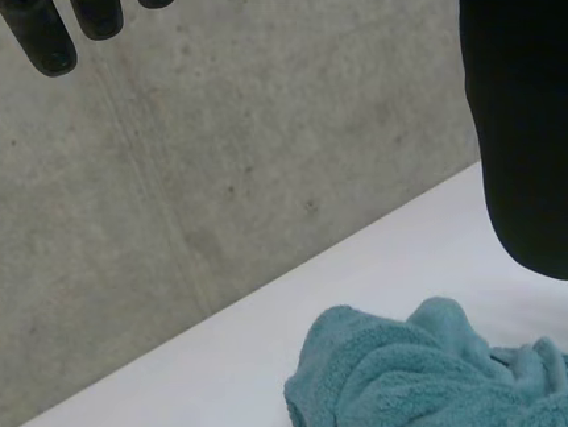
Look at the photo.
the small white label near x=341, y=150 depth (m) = not found
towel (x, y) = x=454, y=407
